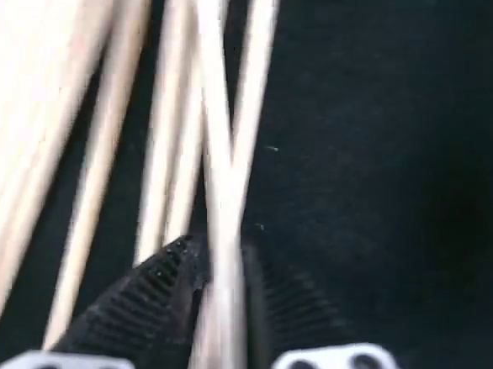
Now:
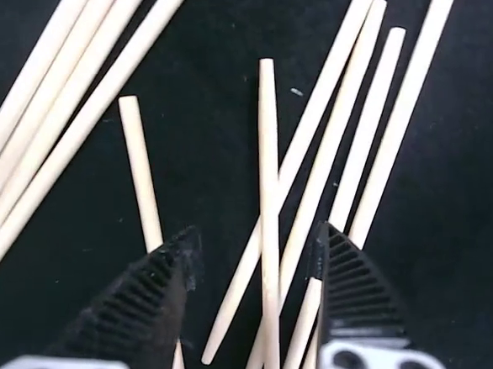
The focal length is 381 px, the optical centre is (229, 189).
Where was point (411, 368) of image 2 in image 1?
on the gripper
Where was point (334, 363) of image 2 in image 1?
on the gripper
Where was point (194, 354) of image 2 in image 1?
out of view
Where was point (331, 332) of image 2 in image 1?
on the gripper
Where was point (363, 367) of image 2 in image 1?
on the gripper
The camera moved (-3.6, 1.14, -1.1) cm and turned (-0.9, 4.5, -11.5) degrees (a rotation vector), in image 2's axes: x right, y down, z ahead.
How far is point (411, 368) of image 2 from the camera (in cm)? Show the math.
In image 1: it moves with the camera, so can't triangulate
Depth by eye ≈ 7.3 cm
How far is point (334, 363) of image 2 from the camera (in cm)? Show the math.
In image 1: it moves with the camera, so can't triangulate
Depth by eye ≈ 7.5 cm
